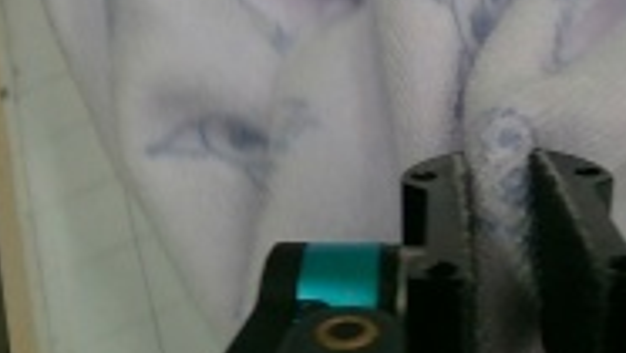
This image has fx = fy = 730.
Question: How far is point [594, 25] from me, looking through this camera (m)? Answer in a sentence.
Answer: The camera is separated from point [594, 25] by 0.141 m.

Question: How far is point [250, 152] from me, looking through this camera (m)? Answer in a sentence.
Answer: The camera is separated from point [250, 152] by 0.148 m.

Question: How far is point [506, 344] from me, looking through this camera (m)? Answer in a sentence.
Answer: The camera is separated from point [506, 344] by 0.098 m.

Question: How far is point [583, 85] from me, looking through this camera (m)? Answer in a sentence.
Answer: The camera is separated from point [583, 85] by 0.118 m.

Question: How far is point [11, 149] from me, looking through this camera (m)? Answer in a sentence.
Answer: The camera is separated from point [11, 149] by 0.195 m.

